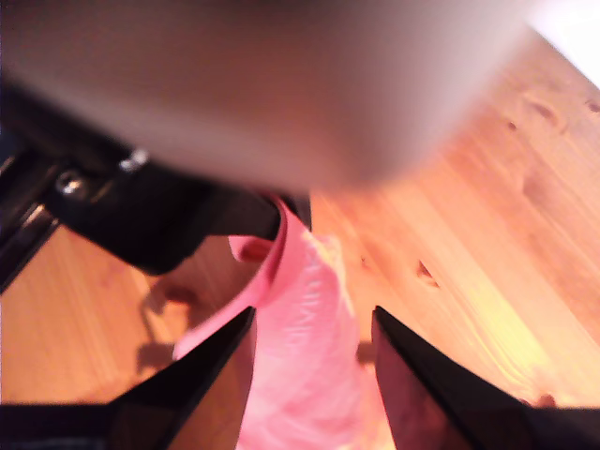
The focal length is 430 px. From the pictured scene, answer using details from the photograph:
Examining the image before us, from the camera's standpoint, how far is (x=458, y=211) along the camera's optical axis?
43.1 centimetres

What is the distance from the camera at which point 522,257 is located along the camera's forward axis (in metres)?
0.413

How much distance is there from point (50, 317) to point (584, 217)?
511 millimetres

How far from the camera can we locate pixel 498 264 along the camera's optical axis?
40.8 cm

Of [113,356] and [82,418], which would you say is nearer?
[82,418]

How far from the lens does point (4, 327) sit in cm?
35.6

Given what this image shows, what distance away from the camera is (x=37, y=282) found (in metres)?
0.374

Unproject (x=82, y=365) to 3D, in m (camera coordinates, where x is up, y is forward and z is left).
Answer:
(-0.114, 0.348, 0.181)

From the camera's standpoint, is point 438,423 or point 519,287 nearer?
point 438,423

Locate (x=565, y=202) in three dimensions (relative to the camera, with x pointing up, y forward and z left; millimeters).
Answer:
(23, 443, -268)

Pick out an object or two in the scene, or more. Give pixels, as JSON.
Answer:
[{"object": "hanging underwear", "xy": [306, 357]}]

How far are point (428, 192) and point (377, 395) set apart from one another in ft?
0.673

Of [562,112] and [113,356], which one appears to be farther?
[562,112]

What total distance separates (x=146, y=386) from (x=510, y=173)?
1.487 feet

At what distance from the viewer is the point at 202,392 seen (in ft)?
0.271

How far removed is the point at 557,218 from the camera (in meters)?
0.434

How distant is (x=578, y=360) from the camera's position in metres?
0.374

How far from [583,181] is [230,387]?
1.576 feet
